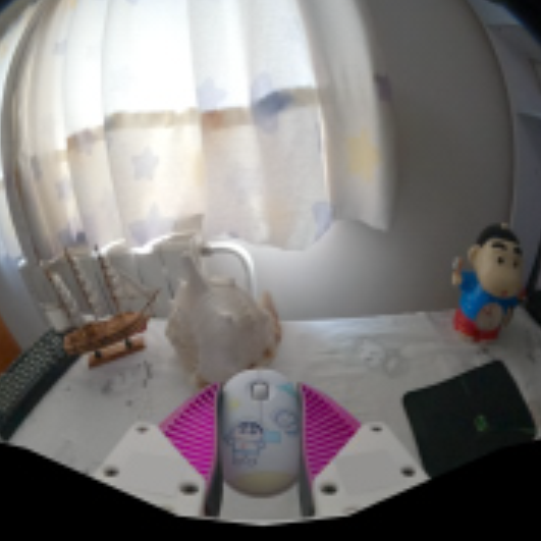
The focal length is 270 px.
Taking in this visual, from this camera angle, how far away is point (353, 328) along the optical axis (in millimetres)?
487

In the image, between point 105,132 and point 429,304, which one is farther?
point 429,304

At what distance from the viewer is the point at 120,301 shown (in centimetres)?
41.7

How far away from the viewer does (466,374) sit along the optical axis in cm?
33.7

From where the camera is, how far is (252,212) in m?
0.578

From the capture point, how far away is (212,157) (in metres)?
0.518

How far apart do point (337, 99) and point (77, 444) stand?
33.23 inches

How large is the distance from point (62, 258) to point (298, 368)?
2.540ft

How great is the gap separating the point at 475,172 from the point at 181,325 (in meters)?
0.812

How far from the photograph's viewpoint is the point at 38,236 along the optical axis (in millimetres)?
577

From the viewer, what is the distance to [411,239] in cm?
67.1

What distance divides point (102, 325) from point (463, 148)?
0.938 meters

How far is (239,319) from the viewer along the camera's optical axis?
360mm

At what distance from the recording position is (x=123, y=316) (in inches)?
17.16

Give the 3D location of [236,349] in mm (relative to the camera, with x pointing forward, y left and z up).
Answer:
(359, 47, -110)

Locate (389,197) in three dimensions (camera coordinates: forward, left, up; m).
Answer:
(0.531, -0.262, 0.163)

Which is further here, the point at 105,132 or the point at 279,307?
the point at 279,307

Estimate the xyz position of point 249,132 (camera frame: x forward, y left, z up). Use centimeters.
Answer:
(49.4, 4.2, 28.2)

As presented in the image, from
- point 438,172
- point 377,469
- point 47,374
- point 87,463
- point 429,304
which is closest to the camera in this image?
point 377,469

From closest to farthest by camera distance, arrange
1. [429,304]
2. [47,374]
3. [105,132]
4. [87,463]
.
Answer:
1. [87,463]
2. [47,374]
3. [105,132]
4. [429,304]

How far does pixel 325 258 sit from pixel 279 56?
1.715 feet

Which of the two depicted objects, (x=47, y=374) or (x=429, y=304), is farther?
(x=429, y=304)

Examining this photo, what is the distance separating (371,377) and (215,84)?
0.617 metres
